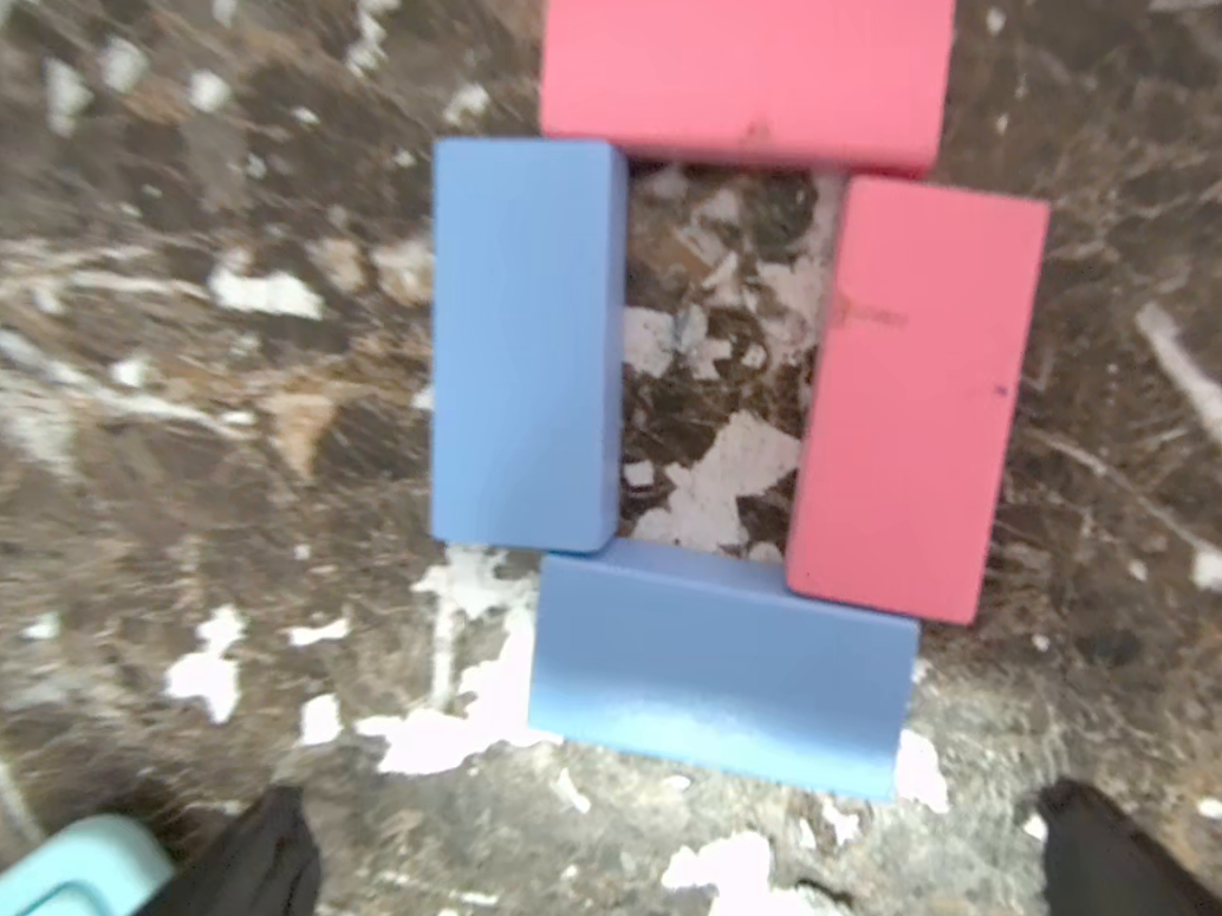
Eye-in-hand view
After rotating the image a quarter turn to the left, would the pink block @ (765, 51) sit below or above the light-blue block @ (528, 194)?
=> Above.
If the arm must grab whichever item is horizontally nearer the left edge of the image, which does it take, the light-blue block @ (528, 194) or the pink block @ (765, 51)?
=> The light-blue block.
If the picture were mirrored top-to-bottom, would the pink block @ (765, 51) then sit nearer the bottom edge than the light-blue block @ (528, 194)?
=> Yes.
